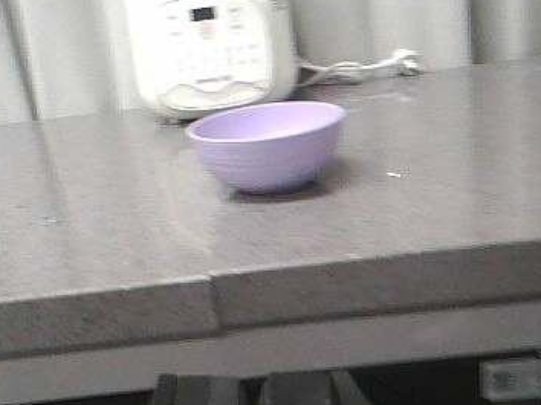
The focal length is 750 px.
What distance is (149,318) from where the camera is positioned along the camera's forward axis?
0.508 meters

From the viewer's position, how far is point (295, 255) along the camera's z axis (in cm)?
51.2

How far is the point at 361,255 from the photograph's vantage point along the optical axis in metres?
0.500

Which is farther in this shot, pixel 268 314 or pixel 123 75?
pixel 123 75

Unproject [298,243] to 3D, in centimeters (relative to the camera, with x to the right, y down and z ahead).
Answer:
(2.0, 2.9, 53.1)

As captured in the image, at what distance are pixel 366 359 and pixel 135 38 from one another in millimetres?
553

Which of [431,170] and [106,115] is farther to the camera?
[106,115]

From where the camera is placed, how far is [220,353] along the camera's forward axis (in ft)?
1.738

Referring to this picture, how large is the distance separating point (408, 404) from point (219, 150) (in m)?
0.242

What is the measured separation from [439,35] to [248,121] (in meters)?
0.483

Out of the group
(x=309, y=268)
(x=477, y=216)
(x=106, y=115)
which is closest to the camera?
(x=309, y=268)

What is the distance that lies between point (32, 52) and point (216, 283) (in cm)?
71.1

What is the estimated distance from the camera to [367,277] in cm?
50.3

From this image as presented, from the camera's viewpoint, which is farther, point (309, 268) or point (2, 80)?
point (2, 80)

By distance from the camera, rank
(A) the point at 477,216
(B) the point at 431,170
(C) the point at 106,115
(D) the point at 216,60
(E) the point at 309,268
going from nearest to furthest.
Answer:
(E) the point at 309,268, (A) the point at 477,216, (B) the point at 431,170, (D) the point at 216,60, (C) the point at 106,115

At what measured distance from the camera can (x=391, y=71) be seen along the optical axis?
3.530 feet

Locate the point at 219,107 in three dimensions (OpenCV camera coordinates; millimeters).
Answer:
(-62, -115, 920)

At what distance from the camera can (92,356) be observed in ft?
1.728

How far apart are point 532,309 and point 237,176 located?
0.807 feet

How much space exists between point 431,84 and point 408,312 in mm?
540

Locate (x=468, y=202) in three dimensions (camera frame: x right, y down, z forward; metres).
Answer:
(0.147, 0.000, 0.569)

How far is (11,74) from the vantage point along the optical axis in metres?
1.103

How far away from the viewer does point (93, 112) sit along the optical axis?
111.8 cm
